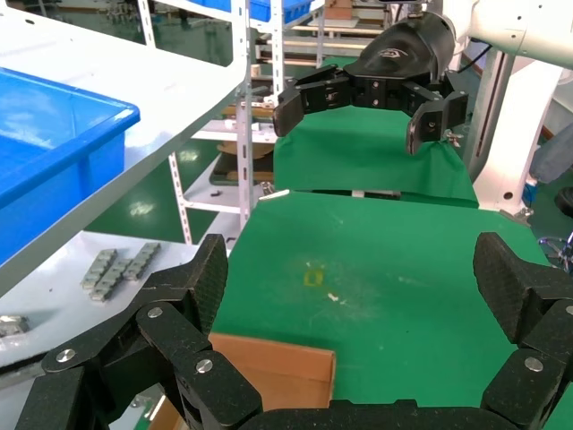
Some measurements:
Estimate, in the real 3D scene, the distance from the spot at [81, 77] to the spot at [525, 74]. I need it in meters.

1.762m

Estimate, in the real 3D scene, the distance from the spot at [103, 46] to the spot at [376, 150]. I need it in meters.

0.890m

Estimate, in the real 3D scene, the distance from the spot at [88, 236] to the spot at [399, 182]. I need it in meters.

0.972m

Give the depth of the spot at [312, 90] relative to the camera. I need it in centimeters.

33.6cm

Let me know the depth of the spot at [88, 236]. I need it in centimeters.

95.9cm

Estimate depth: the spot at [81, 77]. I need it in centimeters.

58.6cm

